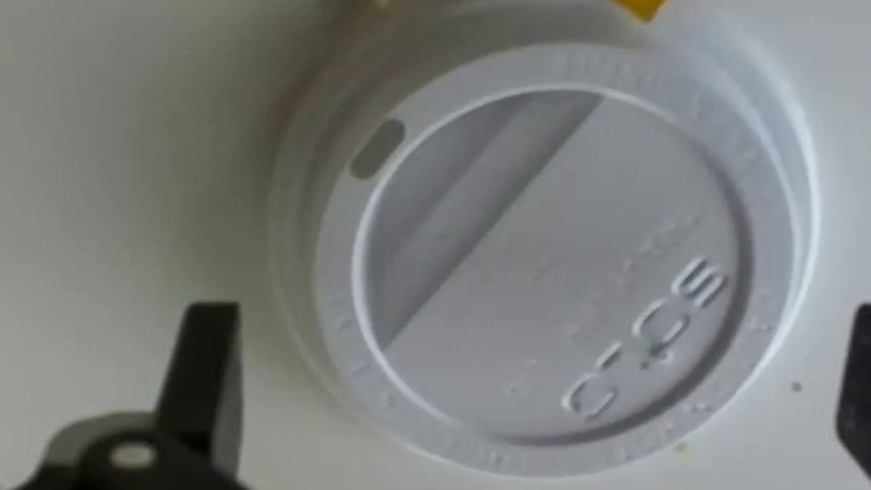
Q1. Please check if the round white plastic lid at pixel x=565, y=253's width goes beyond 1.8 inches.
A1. Yep.

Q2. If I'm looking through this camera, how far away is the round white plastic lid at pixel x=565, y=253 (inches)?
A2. Estimated at 7.6 inches.

